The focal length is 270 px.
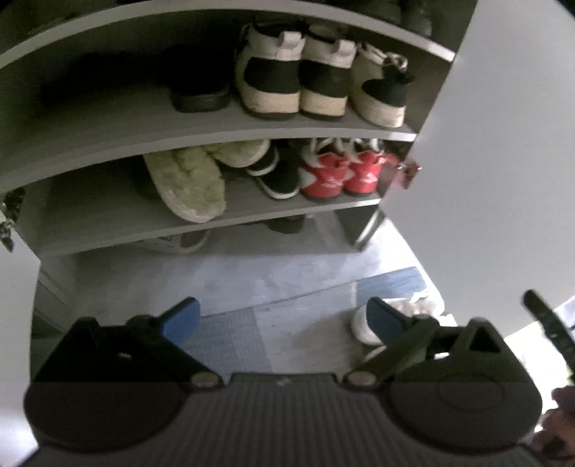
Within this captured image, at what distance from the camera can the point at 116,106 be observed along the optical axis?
0.330 m

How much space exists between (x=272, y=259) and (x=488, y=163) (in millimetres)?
541

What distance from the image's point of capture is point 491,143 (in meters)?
0.312

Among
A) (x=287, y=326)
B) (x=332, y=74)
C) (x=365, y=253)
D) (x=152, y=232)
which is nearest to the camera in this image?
(x=332, y=74)

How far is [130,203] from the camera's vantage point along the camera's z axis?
1.419 ft

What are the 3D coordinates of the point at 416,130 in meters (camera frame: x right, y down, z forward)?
(0.250, -0.209, 0.445)

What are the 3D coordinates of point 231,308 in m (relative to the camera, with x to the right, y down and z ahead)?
(-0.128, 0.160, 0.588)

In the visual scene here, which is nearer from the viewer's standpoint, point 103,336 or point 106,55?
point 103,336

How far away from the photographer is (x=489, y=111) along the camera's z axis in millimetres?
294

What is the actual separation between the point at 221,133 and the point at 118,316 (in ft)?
1.481

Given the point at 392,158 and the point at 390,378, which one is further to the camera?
the point at 392,158

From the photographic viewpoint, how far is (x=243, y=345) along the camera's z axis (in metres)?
0.540

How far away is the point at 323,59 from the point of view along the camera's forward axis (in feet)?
1.034

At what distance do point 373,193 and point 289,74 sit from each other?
1.174 feet

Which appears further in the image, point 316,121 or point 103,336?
point 316,121

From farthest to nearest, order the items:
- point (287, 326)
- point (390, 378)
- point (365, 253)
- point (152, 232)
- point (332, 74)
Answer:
point (365, 253) > point (287, 326) > point (152, 232) > point (332, 74) > point (390, 378)

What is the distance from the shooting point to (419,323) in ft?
0.288

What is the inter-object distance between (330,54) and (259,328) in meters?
0.544

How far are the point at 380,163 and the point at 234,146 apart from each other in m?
0.289

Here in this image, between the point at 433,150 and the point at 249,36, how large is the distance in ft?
1.222

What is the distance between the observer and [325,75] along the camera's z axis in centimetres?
33.2

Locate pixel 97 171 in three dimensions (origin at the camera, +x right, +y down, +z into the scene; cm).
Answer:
(-41.5, -14.6, 46.1)

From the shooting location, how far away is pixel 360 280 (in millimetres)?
688
